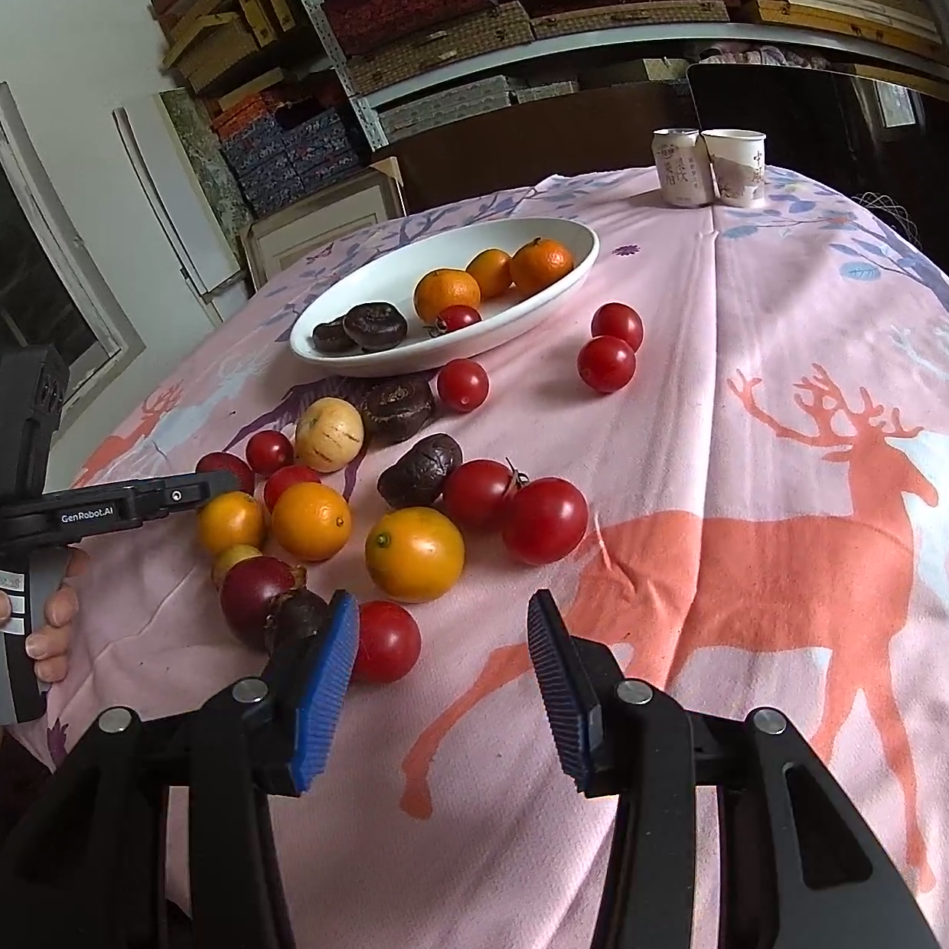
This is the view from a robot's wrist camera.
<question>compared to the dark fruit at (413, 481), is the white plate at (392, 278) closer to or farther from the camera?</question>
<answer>farther</answer>
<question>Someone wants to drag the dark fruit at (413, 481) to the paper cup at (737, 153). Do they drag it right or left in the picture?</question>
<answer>right</answer>
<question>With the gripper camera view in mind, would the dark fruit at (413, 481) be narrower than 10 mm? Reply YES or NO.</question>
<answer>NO.</answer>
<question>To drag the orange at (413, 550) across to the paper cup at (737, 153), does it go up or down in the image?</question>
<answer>up</answer>
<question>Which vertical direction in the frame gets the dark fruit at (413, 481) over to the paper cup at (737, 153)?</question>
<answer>up</answer>
